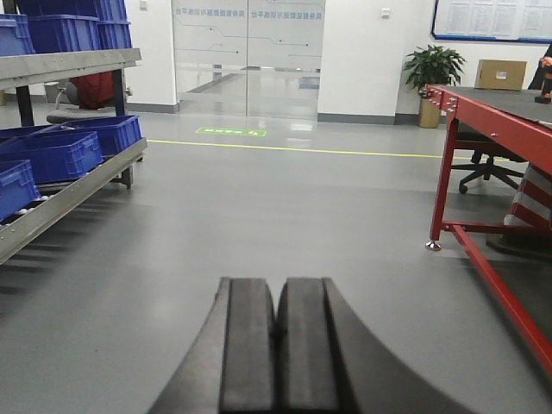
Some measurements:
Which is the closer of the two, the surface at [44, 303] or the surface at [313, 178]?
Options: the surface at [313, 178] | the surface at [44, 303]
the surface at [44, 303]

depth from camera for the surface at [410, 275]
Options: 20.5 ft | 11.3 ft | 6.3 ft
6.3 ft

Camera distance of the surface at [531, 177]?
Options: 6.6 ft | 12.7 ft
6.6 ft

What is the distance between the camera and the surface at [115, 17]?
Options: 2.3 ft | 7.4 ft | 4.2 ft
7.4 ft

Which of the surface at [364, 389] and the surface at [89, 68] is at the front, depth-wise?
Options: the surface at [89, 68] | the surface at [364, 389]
the surface at [364, 389]

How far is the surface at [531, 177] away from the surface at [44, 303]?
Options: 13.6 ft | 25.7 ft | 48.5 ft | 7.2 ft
7.2 ft

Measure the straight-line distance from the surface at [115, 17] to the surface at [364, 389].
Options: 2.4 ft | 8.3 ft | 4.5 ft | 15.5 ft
8.3 ft

